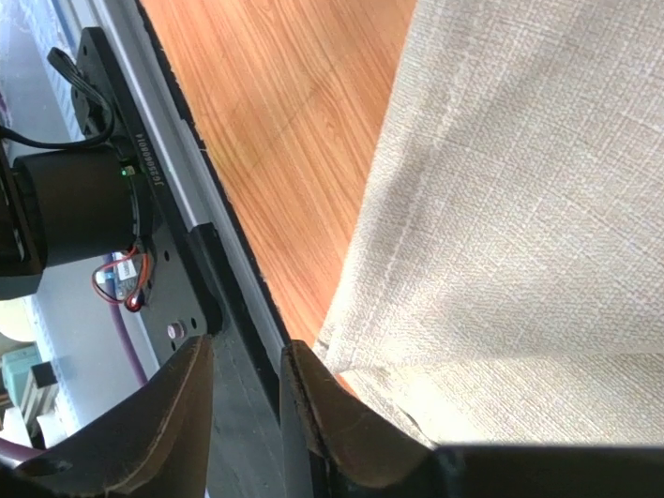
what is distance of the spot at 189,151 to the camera around 31.3cm
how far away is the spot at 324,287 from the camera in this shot around 23.4cm
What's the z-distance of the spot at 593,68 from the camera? around 14.0cm
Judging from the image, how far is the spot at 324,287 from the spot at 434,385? around 5.9cm
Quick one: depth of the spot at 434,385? around 19.7cm
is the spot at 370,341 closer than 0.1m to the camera no
